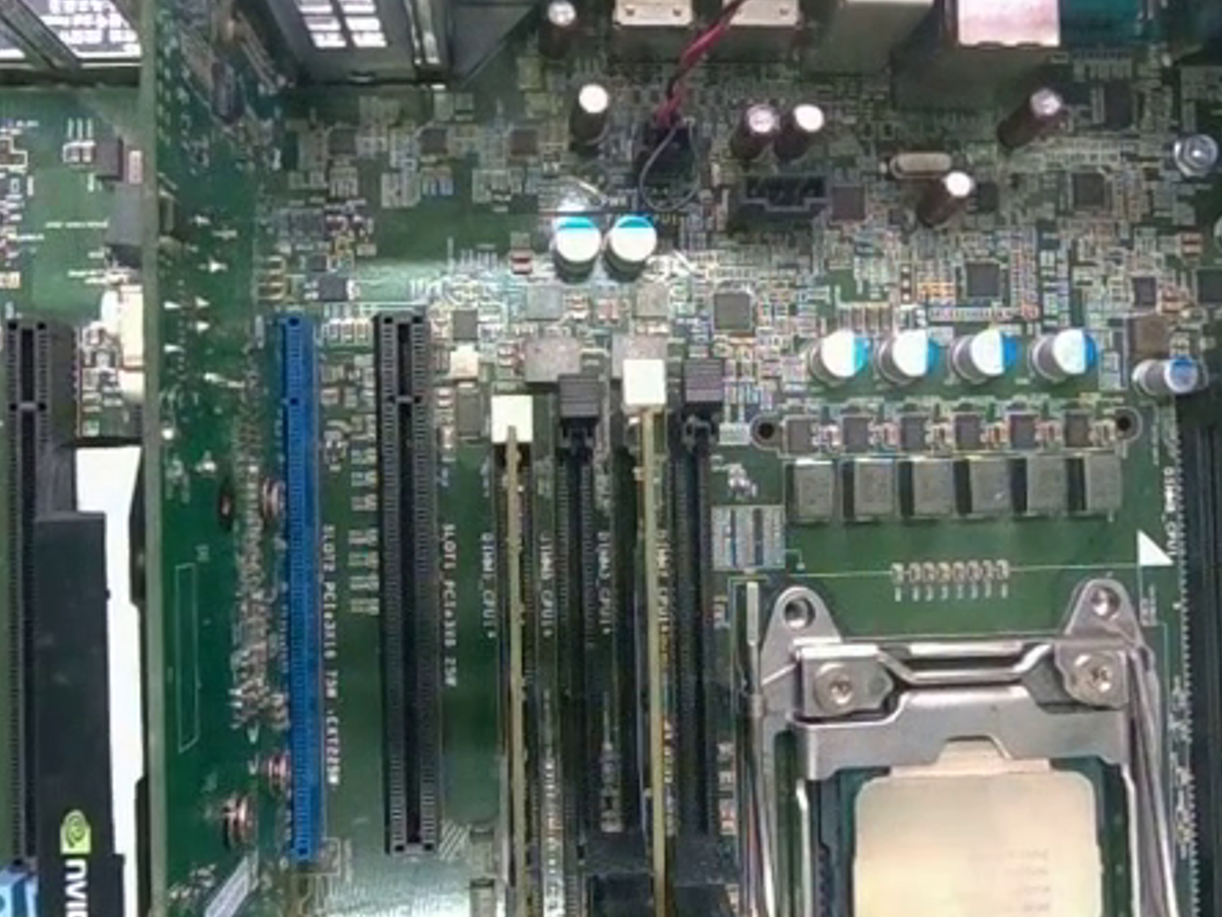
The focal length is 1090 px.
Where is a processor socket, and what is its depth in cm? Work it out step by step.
Location: (978, 846)
Endpoints: (752, 814), (1172, 806)
Size in pixels = √((1172 - 752)² + (814 - 806)²) = 420 px
True size ≈ 7.4 cm
Depth = focal length · true size / size in pixels = 1090 · 7.4 / 420 = 19.2 cm
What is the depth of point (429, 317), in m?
0.190
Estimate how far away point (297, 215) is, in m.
0.190
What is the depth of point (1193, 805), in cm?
19.5
